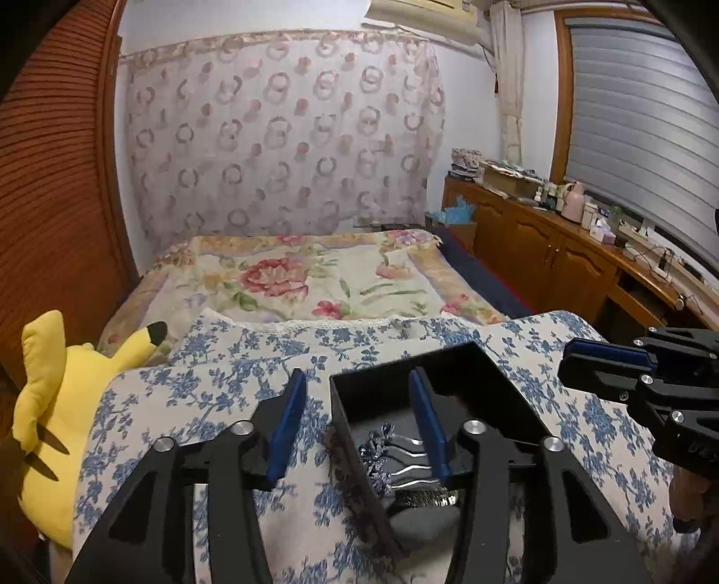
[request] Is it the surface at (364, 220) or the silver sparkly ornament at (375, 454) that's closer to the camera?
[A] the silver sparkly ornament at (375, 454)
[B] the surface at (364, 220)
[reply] A
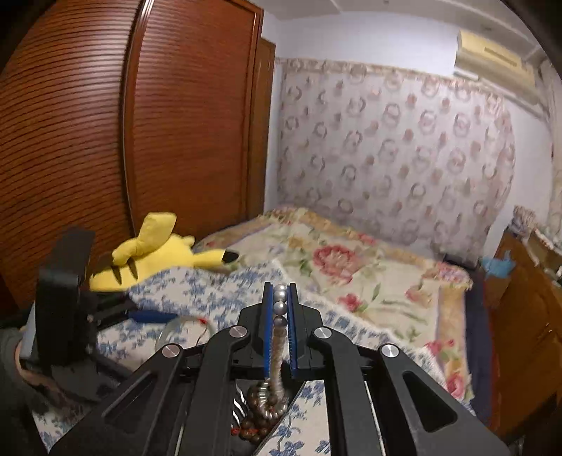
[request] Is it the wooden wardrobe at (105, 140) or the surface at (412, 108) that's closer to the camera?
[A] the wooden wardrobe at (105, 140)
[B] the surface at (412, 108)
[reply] A
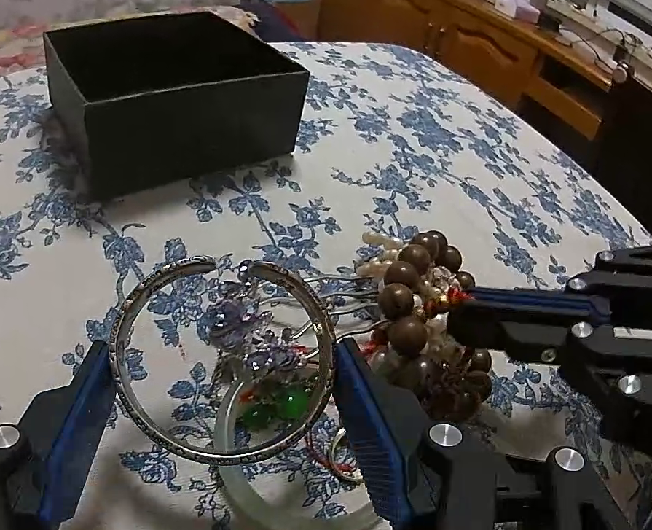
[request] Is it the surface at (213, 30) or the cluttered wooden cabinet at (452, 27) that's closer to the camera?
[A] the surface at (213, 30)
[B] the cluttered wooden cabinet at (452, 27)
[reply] A
